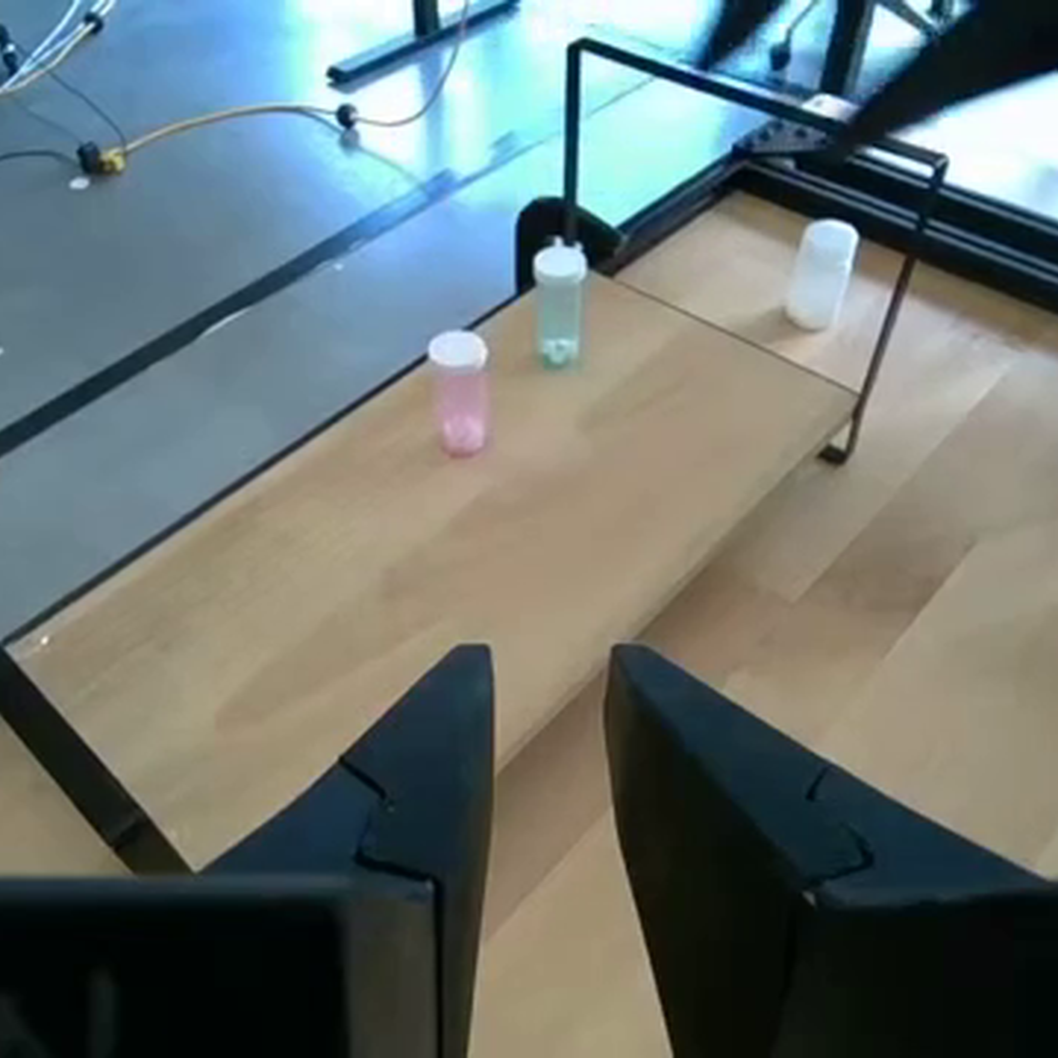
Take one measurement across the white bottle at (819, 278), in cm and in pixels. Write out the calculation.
True size ≈ 6.6 cm
Opposite edges: (808, 326), (834, 221)
Size in pixels = √((834 - 808)² + (326 - 221)²) = 108 px
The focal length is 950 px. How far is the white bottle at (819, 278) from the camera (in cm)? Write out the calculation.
Distance = focal length × true size / size in pixels = 950 × 6.6 / 108 = 58.1 cm
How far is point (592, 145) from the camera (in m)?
2.627
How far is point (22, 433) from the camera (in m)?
1.934
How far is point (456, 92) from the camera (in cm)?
288.4
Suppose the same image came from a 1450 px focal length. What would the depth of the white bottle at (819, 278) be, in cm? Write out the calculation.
Distance = focal length × true size / size in pixels = 1450 × 6.6 / 108 = 88.6 cm
